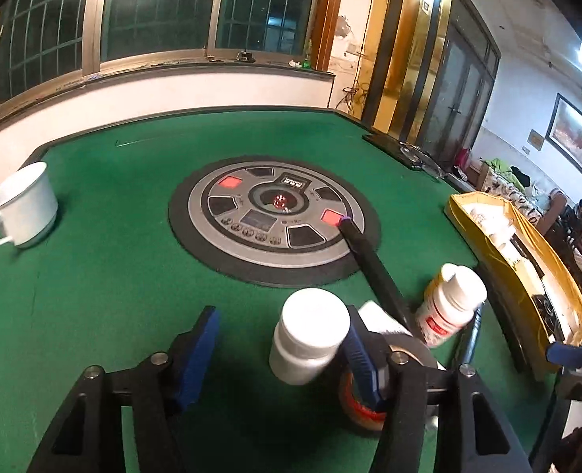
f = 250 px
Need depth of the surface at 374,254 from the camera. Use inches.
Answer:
8.2 in.
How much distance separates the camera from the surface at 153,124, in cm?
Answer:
42.3 cm.
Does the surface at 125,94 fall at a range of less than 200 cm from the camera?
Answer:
Yes.
